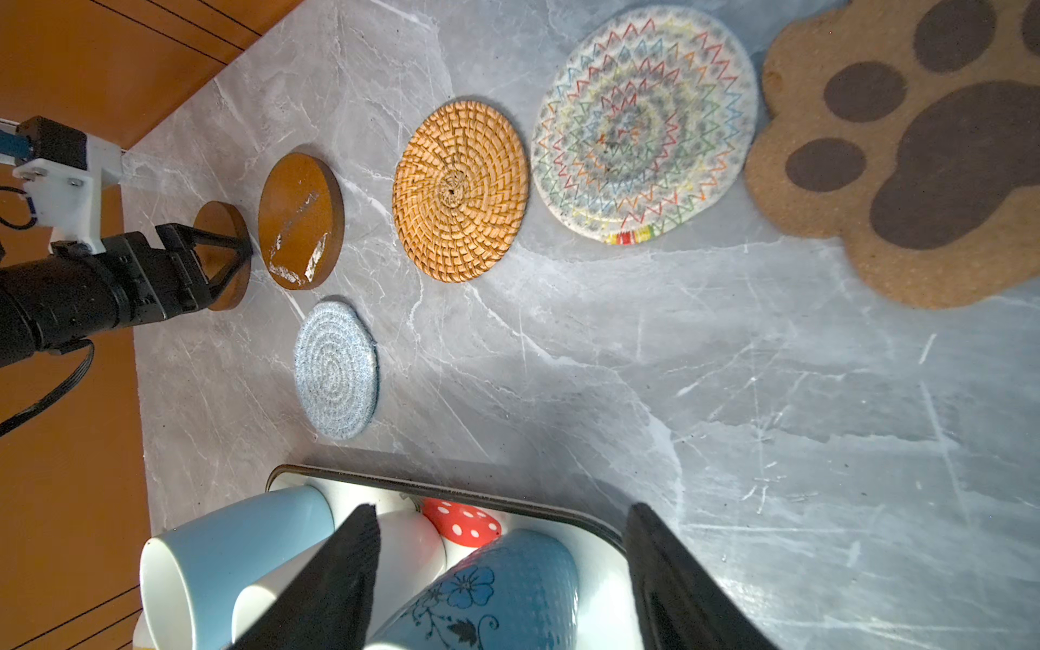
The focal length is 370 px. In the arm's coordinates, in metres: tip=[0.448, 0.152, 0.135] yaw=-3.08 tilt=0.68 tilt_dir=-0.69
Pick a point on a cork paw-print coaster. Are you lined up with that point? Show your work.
Cork paw-print coaster: at (894, 158)
Where the gripper would land, going straight down: (615, 409)
Gap right in the image ≈ 0.105 m
Gap up in the image ≈ 0.103 m
Image right, in the arm's axes = (cos(yaw), sin(yaw)) = (cos(-3.08), sin(-3.08)) = (-0.998, -0.062)
Image up, in the arm's axes = (-sin(yaw), cos(yaw)) = (0.062, -0.998)
Move = gap right * image right + gap up * image up = 0.105 * (-0.998, -0.062) + 0.103 * (0.062, -0.998) = (-0.098, -0.109) m
Target = tip + move = (0.448, 0.152) + (-0.098, -0.109) = (0.350, 0.043) m
Length of the move = sqrt((-0.098)^2 + (-0.109)^2) = 0.147 m
Lined up (within 0.02 m)? 0.147 >= 0.02, so no
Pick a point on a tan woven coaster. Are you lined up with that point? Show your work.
Tan woven coaster: at (460, 183)
Where the gripper would land, going straight down: (615, 409)
Gap right in the image ≈ -0.096 m
Gap up in the image ≈ 0.126 m
Image right, in the arm's axes = (cos(yaw), sin(yaw)) = (cos(-3.08), sin(-3.08)) = (-0.998, -0.062)
Image up, in the arm's axes = (-sin(yaw), cos(yaw)) = (0.062, -0.998)
Move = gap right * image right + gap up * image up = -0.096 * (-0.998, -0.062) + 0.126 * (0.062, -0.998) = (0.104, -0.120) m
Target = tip + move = (0.448, 0.152) + (0.104, -0.120) = (0.552, 0.032) m
Length of the move = sqrt(0.104^2 + (-0.120)^2) = 0.159 m
Lined up (within 0.02 m)? 0.159 >= 0.02, so no
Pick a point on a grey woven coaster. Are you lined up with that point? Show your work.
Grey woven coaster: at (337, 366)
Where the gripper would land, going straight down: (615, 409)
Gap right in the image ≈ -0.227 m
Gap up in the image ≈ 0.005 m
Image right, in the arm's axes = (cos(yaw), sin(yaw)) = (cos(-3.08), sin(-3.08)) = (-0.998, -0.062)
Image up, in the arm's axes = (-sin(yaw), cos(yaw)) = (0.062, -0.998)
Move = gap right * image right + gap up * image up = -0.227 * (-0.998, -0.062) + 0.005 * (0.062, -0.998) = (0.227, 0.009) m
Target = tip + move = (0.448, 0.152) + (0.227, 0.009) = (0.675, 0.161) m
Length of the move = sqrt(0.227^2 + 0.009^2) = 0.227 m
Lined up (within 0.02 m)? 0.227 >= 0.02, so no
